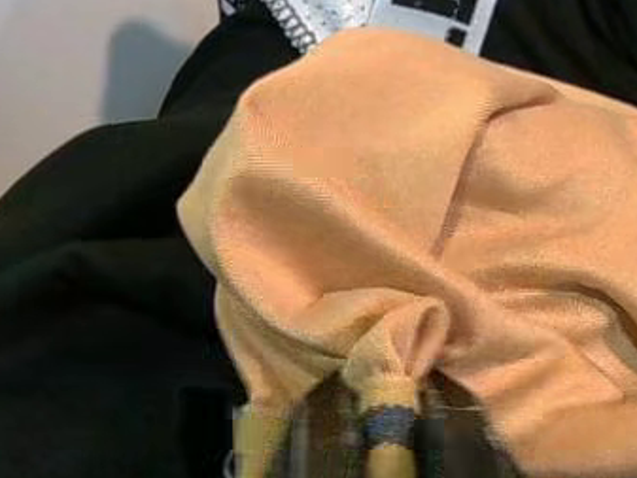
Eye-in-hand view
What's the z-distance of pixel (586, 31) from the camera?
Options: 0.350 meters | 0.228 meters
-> 0.228 meters
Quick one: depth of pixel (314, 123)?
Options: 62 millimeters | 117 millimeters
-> 117 millimeters
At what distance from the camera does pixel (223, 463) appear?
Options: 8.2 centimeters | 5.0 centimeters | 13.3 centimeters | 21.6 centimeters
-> 13.3 centimeters
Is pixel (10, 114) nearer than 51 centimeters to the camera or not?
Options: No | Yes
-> Yes
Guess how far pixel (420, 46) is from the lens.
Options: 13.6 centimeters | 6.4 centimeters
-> 13.6 centimeters
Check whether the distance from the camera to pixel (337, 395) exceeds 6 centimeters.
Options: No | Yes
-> Yes
